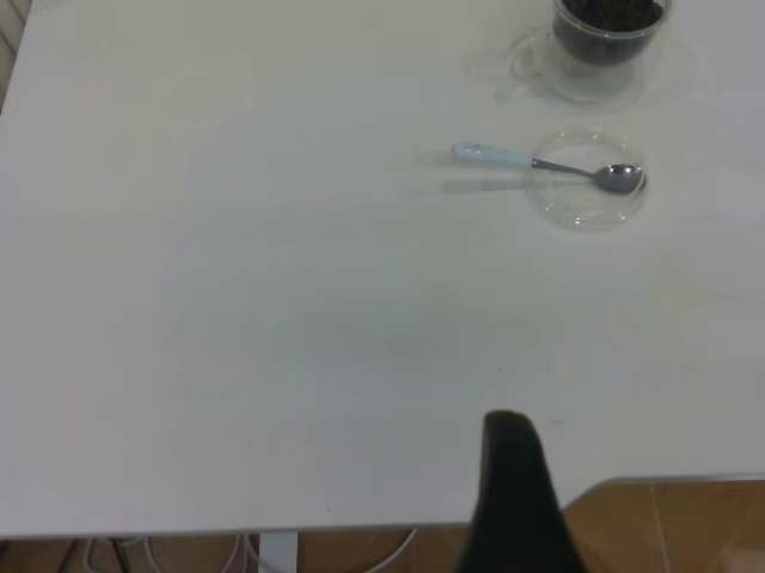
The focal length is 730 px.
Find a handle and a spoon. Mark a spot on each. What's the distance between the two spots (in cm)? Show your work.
Handle: pixel (469, 152), depth ≈ 55.7 cm
Spoon: pixel (619, 179), depth ≈ 54.5 cm
Offset in the image plane ≈ 11.2 cm
Depth offset = 55.7 - 54.5 = 1.2 cm
Distance = sqrt(offset in the image plane^2 + depth offset^2) = sqrt(11.2^2 + 1.2^2) = 11.3 cm
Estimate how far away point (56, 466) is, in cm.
46.6
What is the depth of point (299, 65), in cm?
60.4
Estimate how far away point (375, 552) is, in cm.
106.1
